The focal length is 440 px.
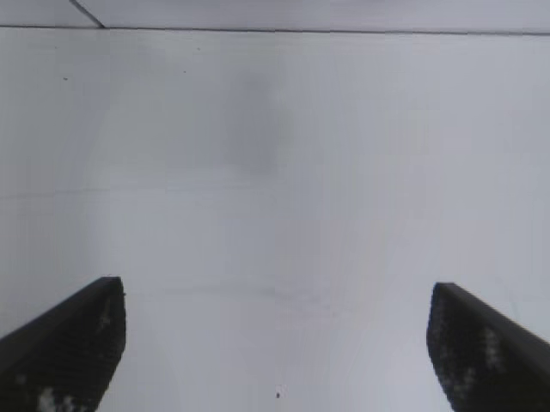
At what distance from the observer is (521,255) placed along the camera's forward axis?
0.28 meters

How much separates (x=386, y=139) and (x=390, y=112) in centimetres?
1.8

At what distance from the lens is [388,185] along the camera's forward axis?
0.922ft

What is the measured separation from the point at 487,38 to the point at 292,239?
17.9cm

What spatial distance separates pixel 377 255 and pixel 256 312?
0.279 ft

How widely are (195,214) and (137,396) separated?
4.75 inches

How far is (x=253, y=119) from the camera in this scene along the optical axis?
0.940 feet

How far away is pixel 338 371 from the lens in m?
0.28

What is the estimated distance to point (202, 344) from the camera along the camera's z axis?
0.28 meters

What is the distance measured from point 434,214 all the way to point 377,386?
113mm

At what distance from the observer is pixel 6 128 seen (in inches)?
11.50

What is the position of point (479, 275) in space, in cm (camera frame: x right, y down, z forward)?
(12.5, 4.9, 27.6)

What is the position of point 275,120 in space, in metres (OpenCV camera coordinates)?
(-0.002, -0.049, 0.286)

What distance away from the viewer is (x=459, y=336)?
0.343 feet

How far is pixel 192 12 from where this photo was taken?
0.27 m

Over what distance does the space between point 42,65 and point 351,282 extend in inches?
9.70

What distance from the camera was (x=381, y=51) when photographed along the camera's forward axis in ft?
0.94

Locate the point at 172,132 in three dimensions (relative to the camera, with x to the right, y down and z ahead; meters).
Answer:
(-0.069, -0.042, 0.288)
